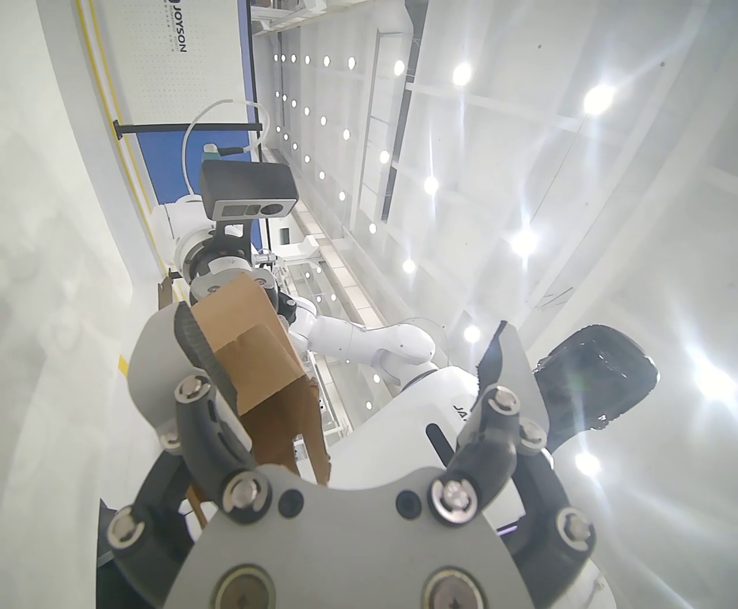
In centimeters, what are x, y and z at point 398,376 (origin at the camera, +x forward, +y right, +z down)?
(62.9, 10.5, 15.1)

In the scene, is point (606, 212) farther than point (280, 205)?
Yes

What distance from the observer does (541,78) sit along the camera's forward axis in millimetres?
3225

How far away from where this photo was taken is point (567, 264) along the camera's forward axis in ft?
11.99

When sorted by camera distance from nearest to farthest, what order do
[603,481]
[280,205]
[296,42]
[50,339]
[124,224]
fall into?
[280,205], [50,339], [124,224], [603,481], [296,42]

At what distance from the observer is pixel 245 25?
194.8 cm

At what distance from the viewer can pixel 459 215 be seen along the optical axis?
4.70 metres

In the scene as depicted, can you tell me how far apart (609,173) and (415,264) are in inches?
127.84

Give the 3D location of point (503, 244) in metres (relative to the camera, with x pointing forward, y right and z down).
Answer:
(4.278, 2.366, -1.022)

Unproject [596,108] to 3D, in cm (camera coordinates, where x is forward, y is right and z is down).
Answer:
(291.0, 281.4, -232.0)

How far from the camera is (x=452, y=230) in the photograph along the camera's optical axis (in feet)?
16.06

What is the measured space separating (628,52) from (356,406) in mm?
6533

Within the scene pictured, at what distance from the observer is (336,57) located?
588.9cm

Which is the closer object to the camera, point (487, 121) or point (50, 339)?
point (50, 339)

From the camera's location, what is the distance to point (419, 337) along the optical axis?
0.63 meters

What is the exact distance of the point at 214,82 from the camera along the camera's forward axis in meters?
2.13

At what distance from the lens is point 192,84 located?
209.2cm

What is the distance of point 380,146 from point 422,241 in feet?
7.41

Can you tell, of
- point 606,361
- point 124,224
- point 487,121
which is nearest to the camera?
point 606,361

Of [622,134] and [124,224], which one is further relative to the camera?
[622,134]

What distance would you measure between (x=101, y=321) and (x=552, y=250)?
4659 millimetres

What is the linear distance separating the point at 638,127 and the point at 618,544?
5039mm

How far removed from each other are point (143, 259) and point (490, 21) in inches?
205.46
